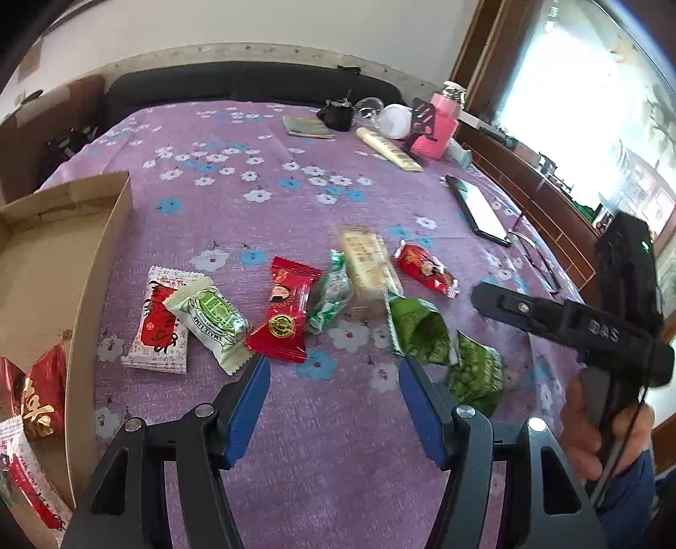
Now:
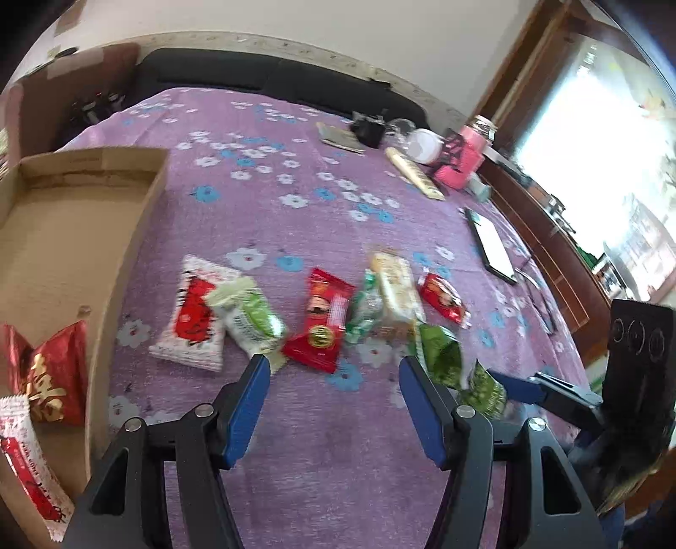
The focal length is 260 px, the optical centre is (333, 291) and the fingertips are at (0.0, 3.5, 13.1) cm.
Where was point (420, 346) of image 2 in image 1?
[391, 322]
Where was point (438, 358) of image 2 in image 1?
[416, 333]
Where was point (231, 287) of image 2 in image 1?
[189, 289]
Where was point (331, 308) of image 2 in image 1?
[292, 295]
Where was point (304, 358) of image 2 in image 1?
[269, 350]
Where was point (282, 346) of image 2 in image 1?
[244, 341]
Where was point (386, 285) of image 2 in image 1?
[357, 264]
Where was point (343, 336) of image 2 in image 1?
[307, 322]
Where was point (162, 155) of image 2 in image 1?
[123, 177]
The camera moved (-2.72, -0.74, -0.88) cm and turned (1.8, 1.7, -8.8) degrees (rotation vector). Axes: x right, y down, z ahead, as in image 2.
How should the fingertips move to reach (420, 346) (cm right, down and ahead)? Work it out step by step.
In image 1: (391, 322)
Lens distortion: too large to triangulate
Depth ≈ 15.4 cm
Right of the camera ≈ 5.4 cm
Down from the camera ≈ 3.4 cm
From the fingertips = (right, down, depth) - fingertips = (5.4, 3.4, 15.4) - (0.0, 3.5, 13.1) = (5.4, -0.1, 2.3) cm
Is that point where the fingertips would close? no
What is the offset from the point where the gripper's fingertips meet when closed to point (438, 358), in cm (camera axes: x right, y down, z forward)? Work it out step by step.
In image 1: (416, 333)
Lens distortion: too large to triangulate
Depth ≈ 15.8 cm
Right of the camera ≈ 6.9 cm
Down from the camera ≈ 4.4 cm
From the fingertips = (right, down, depth) - fingertips = (6.9, 4.4, 15.8) - (0.0, 3.5, 13.1) = (6.9, 0.9, 2.7) cm
Is that point where the fingertips would close? no
